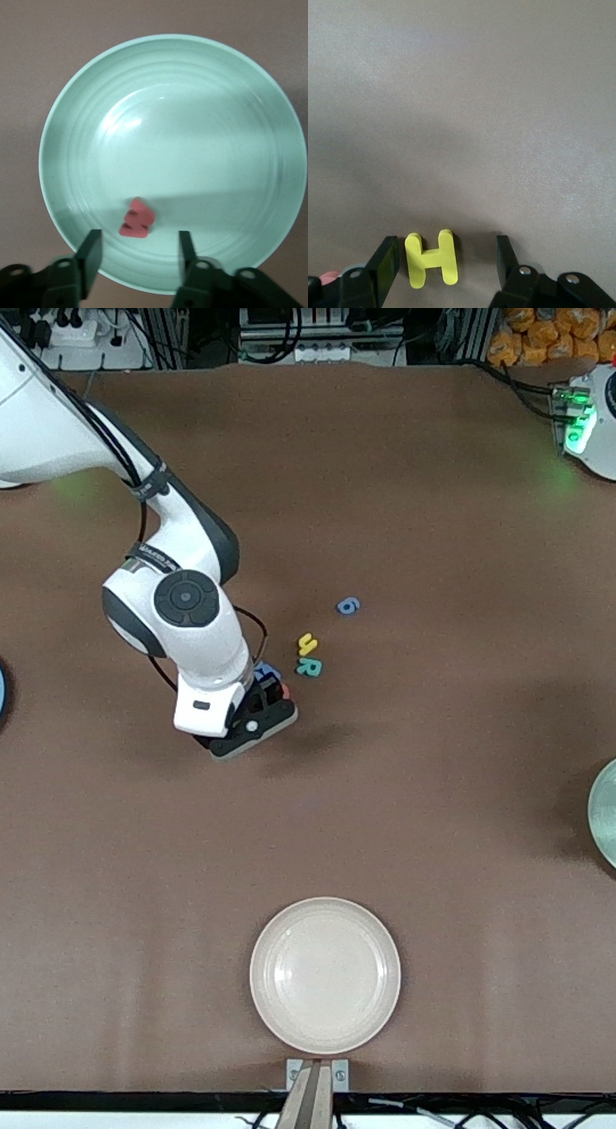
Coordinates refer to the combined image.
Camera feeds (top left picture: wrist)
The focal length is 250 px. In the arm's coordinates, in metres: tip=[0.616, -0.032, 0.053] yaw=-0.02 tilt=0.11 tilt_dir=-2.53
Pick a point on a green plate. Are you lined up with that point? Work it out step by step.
Green plate: pixel (217, 127)
Going straight down, the gripper lands at: (148, 221)
Gap right in the picture: about 0.057 m
Gap up in the picture: about 0.077 m
Picture right, in the arm's axes = (cos(yaw), sin(yaw)) = (cos(-0.02), sin(-0.02)) = (1.000, -0.020)
Picture up, in the arm's axes = (-sin(yaw), cos(yaw)) = (0.020, 1.000)
Move = gap right * picture right + gap up * picture up = 0.057 * (1.000, -0.020) + 0.077 * (0.020, 1.000) = (0.059, 0.076) m
Target = tip + move = (0.616, -0.032) + (0.059, 0.076) = (0.675, 0.044) m
Distance to move = sqrt(0.059^2 + 0.076^2) = 0.096 m
Lined up (within 0.02 m)? 0.096 >= 0.02, so no
